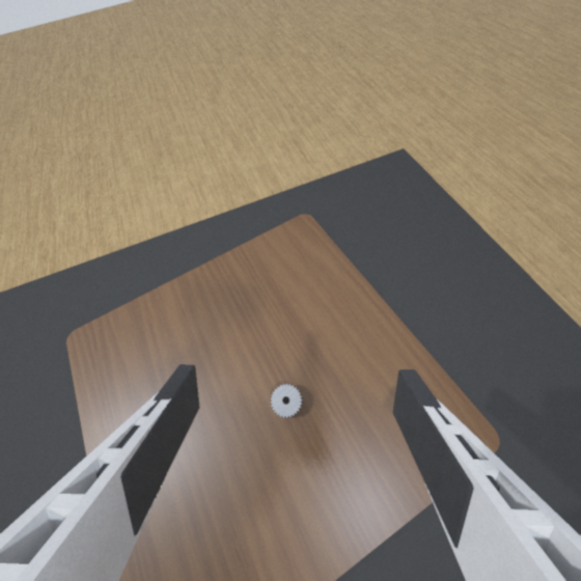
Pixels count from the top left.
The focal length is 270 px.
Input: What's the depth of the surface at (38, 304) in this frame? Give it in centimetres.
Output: 32.2 centimetres
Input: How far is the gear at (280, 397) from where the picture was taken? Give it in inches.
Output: 9.3 inches
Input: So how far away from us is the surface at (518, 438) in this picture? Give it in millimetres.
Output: 223 millimetres
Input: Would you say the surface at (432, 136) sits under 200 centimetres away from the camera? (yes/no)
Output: Yes
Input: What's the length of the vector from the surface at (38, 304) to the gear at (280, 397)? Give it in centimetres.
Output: 31.3 centimetres
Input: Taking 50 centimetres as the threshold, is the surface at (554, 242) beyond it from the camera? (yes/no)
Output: Yes
